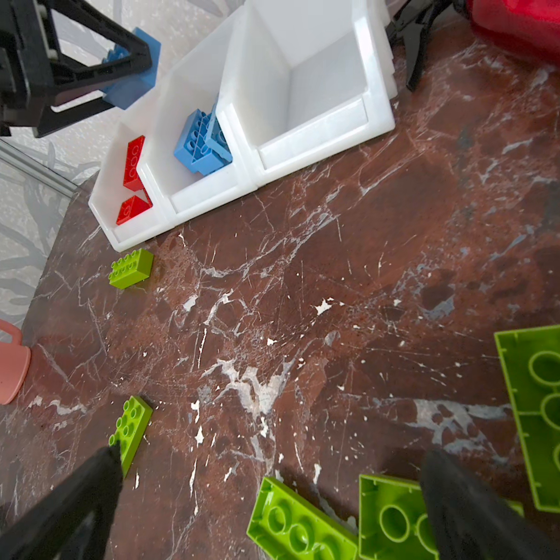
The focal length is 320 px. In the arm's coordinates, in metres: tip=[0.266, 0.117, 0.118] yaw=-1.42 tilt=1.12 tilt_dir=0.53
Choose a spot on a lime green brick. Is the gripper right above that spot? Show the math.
Lime green brick: pixel (395, 526)
Where the gripper would land: (387, 467)
Offset right in the picture ≈ 0.005 m
Offset up in the picture ≈ -0.022 m
Picture right, in the arm's axes = (cos(yaw), sin(yaw)) = (cos(-1.42), sin(-1.42)) = (0.150, -0.989)
Picture up, in the arm's axes = (-sin(yaw), cos(yaw)) = (0.989, 0.150)
Move = offset right × picture right + offset up × picture up = 0.005 × (0.150, -0.989) + (-0.022) × (0.989, 0.150) = (-0.021, -0.008) m
Target = tip + move = (0.266, 0.117) + (-0.021, -0.008) = (0.245, 0.109) m
Length of the move = √((-0.021)² + (-0.008)²) = 0.022 m
Lined up (within 0.02 m)? 0.022 ≥ 0.02, so no
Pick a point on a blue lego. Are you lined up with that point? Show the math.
Blue lego: pixel (124, 92)
Where the gripper would land: (387, 467)
Offset right in the picture ≈ -0.106 m
Offset up in the picture ≈ 0.239 m
Picture right, in the arm's axes = (cos(yaw), sin(yaw)) = (cos(-1.42), sin(-1.42)) = (0.150, -0.989)
Picture up, in the arm's axes = (-sin(yaw), cos(yaw)) = (0.989, 0.150)
Move = offset right × picture right + offset up × picture up = -0.106 × (0.150, -0.989) + 0.239 × (0.989, 0.150) = (0.220, 0.141) m
Target = tip + move = (0.266, 0.117) + (0.220, 0.141) = (0.486, 0.258) m
Length of the move = √(0.220² + 0.141²) = 0.261 m
Lined up (within 0.02 m)? 0.261 ≥ 0.02, so no
